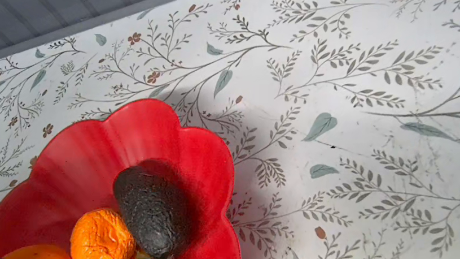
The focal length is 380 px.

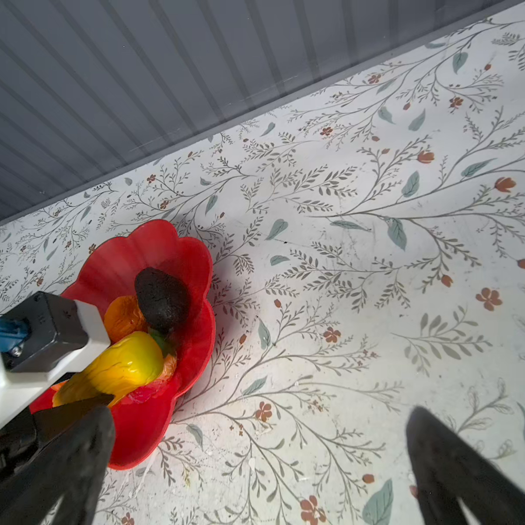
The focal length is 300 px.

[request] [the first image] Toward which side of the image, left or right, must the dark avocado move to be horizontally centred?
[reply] Right.
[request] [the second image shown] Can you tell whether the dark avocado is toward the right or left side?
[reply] Left.
